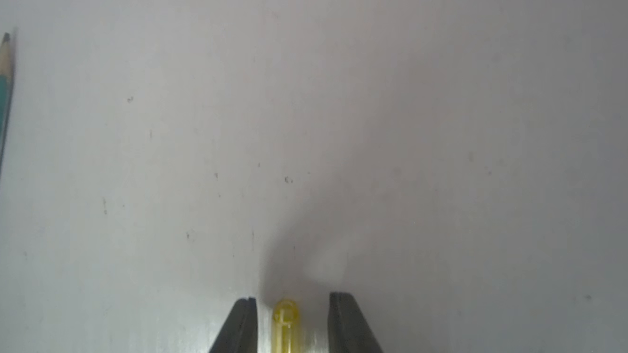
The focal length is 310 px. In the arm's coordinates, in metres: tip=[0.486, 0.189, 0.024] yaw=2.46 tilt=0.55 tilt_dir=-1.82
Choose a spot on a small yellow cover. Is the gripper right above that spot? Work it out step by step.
Small yellow cover: pixel (286, 345)
Spot straight below the gripper: (281, 306)
Gap right in the picture ≈ 0.002 m
Gap up in the picture ≈ -0.012 m
Picture right, in the arm's axes = (cos(yaw), sin(yaw)) = (cos(2.46), sin(2.46)) = (-0.777, 0.630)
Picture up, in the arm's axes = (-sin(yaw), cos(yaw)) = (-0.630, -0.777)
Move = gap right × picture right + gap up × picture up = 0.002 × (-0.777, 0.630) + (-0.012) × (-0.630, -0.777) = (0.006, 0.011) m
Goal = tip + move = (0.486, 0.189) + (0.006, 0.011) = (0.492, 0.200) m
Distance to move = √(0.006² + 0.011²) = 0.013 m
Lined up (within 0.02 m)? 0.013 < 0.02, so yes
